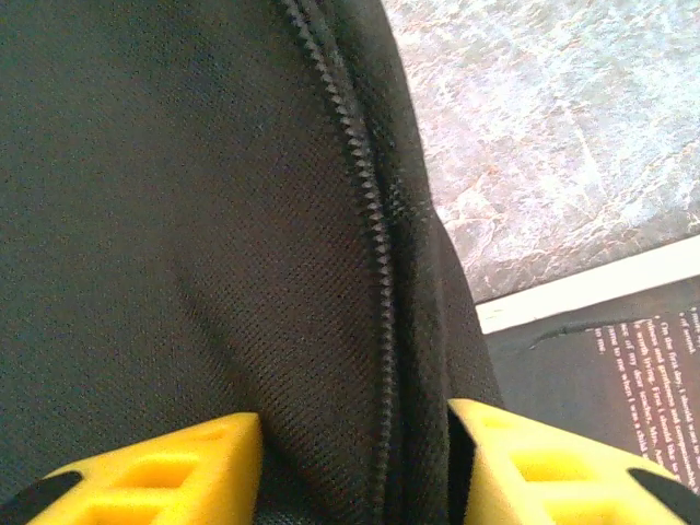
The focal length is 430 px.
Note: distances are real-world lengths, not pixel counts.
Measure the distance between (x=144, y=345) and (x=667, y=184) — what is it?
242mm

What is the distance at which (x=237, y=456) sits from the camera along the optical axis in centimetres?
7.8

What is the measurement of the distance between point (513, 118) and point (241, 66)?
143 mm

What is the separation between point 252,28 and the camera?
98 mm

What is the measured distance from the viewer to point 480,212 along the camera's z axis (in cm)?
18.7

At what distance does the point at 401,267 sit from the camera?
8.4 centimetres

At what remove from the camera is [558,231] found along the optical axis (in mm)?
194

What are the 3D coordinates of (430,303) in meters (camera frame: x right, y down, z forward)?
(0.017, 0.008, 0.084)

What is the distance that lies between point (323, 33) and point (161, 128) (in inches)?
2.02

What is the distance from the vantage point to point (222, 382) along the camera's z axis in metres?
0.103

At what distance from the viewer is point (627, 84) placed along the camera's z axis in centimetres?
21.5

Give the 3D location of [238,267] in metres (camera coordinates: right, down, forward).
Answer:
(-0.025, 0.001, 0.100)

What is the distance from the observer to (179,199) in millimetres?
110

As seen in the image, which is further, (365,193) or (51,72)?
(51,72)

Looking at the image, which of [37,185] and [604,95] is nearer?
[37,185]

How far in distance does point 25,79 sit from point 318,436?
0.126 meters

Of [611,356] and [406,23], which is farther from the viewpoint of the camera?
[406,23]
